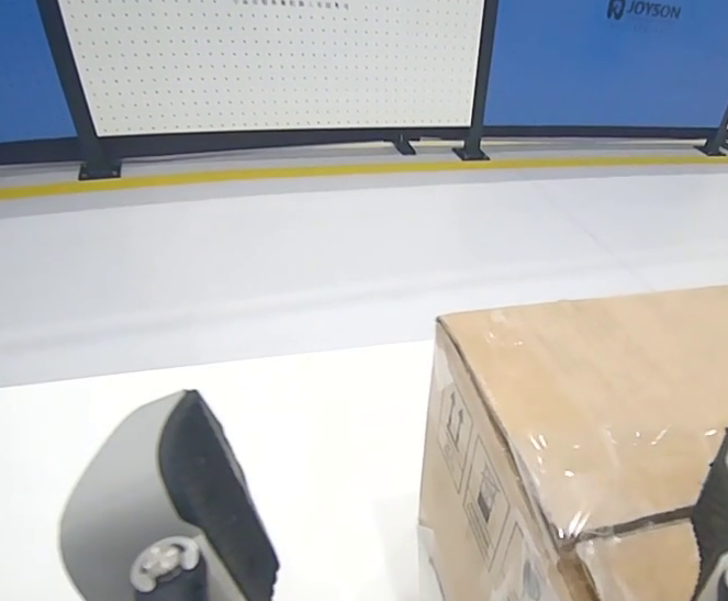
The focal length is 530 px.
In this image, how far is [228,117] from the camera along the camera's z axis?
2.253m

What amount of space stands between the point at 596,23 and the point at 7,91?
2.260 meters

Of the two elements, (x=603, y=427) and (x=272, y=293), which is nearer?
(x=603, y=427)

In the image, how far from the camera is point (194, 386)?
420 mm

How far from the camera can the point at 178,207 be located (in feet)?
6.708

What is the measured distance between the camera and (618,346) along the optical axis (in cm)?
20.3

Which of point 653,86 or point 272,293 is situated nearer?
point 272,293

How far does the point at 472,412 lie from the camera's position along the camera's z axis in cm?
18.8

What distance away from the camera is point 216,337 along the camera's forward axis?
1.465m

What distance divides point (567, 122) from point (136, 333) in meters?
2.152

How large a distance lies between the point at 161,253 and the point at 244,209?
36.8cm

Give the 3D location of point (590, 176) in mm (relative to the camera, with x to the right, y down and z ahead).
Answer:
(1035, -584, 2412)

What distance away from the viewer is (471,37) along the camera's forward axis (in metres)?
2.293

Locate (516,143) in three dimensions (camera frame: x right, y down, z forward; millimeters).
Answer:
(754, -780, 2682)

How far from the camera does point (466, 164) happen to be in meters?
2.455

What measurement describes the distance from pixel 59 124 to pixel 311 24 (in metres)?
0.945

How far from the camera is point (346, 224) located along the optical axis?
1.974 m

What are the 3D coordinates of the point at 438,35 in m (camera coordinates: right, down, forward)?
(0.301, -1.043, 2.263)

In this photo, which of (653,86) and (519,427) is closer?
(519,427)

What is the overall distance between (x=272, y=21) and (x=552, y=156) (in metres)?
1.340

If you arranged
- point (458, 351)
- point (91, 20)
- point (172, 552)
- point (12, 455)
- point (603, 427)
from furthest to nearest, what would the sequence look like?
1. point (91, 20)
2. point (12, 455)
3. point (458, 351)
4. point (603, 427)
5. point (172, 552)

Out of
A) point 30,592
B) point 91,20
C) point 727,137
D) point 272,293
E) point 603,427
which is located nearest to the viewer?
point 603,427

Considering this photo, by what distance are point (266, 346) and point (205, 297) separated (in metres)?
0.290
